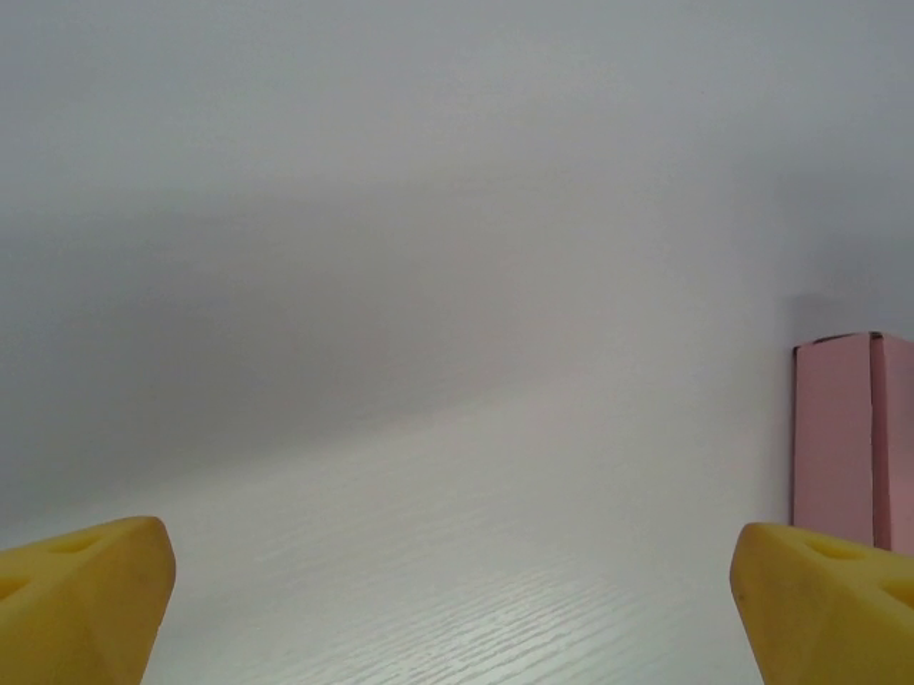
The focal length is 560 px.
How far to the left or right of where the gripper is pointing is the pink box at 851,378? Roughly is fine. Tell me briefly.
Best guess: 18 cm right.
